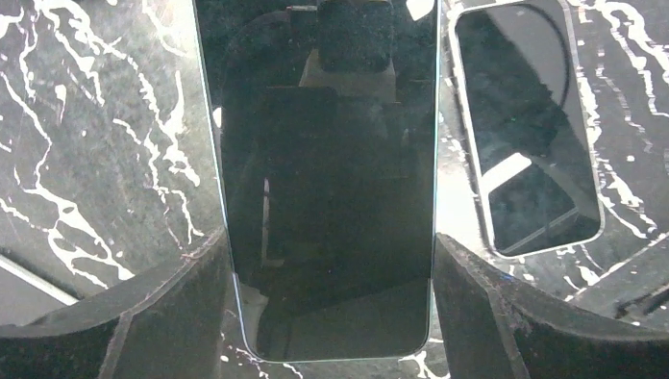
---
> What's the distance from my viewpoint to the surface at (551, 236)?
24.4 cm
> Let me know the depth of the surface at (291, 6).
12.3 cm
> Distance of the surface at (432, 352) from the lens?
24.6 cm
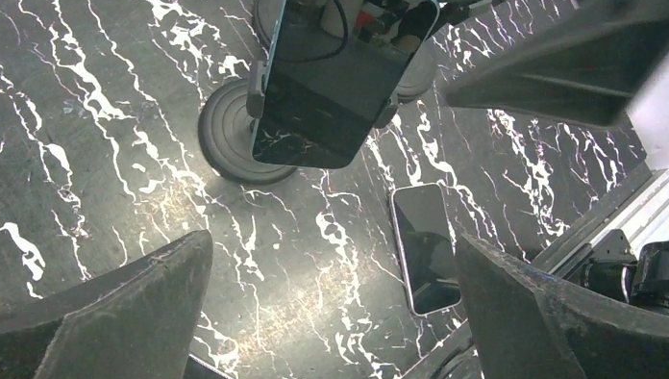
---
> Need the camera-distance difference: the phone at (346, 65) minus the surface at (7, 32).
-15.1 cm
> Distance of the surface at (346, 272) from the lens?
45.1 cm
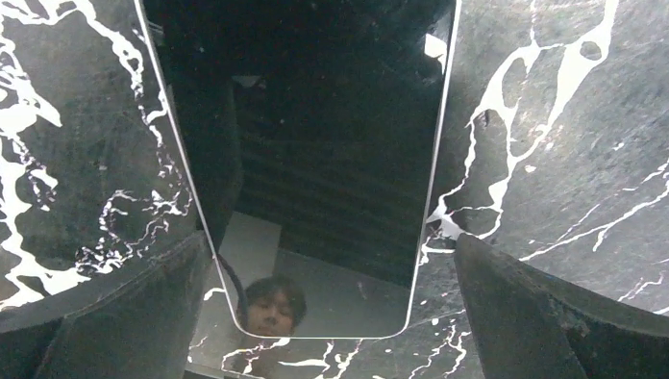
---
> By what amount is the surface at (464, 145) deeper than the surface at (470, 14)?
2.3 cm
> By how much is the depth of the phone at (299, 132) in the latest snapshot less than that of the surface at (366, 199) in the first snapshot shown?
2.1 cm
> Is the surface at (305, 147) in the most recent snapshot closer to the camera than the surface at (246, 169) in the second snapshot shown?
Yep
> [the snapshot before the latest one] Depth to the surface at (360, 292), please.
45.3 cm
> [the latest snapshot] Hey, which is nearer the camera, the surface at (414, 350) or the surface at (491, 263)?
The surface at (491, 263)
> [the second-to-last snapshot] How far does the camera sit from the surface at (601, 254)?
60.6 cm
